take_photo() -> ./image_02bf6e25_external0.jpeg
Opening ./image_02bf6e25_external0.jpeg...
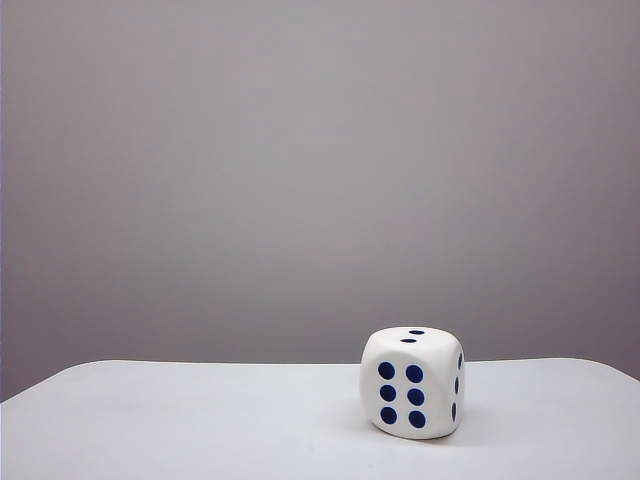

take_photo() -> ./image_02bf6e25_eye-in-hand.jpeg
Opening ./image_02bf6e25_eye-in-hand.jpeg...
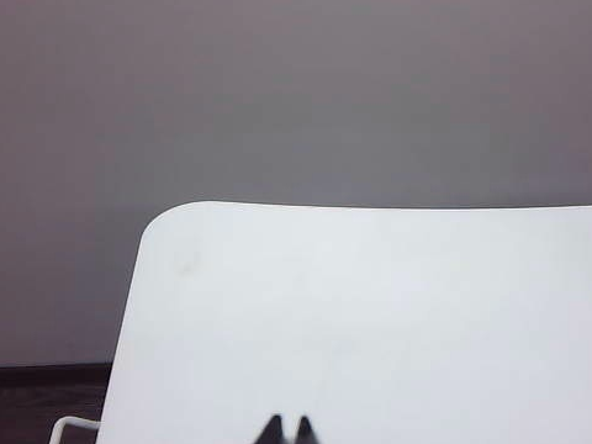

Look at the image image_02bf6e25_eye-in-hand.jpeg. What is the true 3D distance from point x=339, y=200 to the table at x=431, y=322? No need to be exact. 54 cm
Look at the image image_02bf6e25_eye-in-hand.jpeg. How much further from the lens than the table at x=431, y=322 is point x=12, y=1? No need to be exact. 32 cm
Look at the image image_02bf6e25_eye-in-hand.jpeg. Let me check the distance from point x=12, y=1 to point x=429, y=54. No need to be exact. 54 cm
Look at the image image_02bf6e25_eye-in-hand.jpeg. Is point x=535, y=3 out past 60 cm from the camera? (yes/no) Yes
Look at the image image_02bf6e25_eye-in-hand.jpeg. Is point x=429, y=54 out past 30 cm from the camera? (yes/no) Yes
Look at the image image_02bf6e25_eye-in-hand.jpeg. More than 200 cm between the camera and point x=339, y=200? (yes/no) No
